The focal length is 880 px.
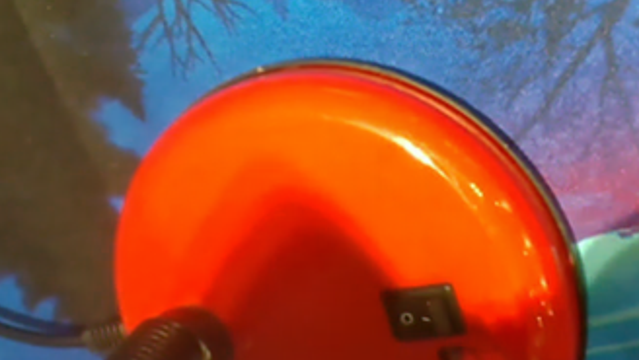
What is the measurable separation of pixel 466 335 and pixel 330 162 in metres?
0.057

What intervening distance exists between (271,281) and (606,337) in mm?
93

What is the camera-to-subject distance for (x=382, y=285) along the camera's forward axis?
0.234 m

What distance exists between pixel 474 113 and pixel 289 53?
56 mm

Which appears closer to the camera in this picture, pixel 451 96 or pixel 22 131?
pixel 451 96

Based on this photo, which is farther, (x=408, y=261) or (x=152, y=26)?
(x=152, y=26)

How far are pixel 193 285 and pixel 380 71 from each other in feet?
0.273

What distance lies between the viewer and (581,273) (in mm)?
235

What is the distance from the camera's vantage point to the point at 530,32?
222 mm

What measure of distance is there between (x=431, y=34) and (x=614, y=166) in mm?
58

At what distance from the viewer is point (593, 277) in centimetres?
23.6

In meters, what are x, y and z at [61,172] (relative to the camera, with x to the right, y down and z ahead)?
(-0.087, -0.003, 0.298)

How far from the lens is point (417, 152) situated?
8.69 inches

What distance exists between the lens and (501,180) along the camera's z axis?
0.221 meters

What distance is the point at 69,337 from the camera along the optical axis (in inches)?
11.94

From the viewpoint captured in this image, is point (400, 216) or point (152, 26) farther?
point (152, 26)

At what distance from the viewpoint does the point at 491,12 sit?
22.5 centimetres

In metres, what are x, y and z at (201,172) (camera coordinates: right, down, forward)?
(-0.033, -0.002, 0.246)

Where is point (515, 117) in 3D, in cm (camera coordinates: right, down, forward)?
(5.2, -1.6, 23.1)

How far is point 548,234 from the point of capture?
0.223 metres

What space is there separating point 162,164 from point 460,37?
0.091m

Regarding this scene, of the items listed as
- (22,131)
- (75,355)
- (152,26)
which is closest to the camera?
(152,26)

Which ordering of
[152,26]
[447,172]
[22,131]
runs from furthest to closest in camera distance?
1. [22,131]
2. [152,26]
3. [447,172]
